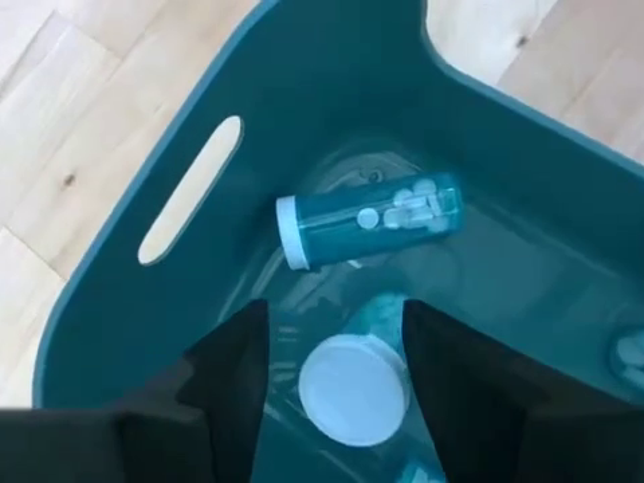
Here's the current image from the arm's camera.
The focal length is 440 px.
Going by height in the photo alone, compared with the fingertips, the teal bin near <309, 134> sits higher.
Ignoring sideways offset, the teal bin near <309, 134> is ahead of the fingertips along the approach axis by 5.7 centimeters.
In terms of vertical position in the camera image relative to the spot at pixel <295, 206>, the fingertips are further down.
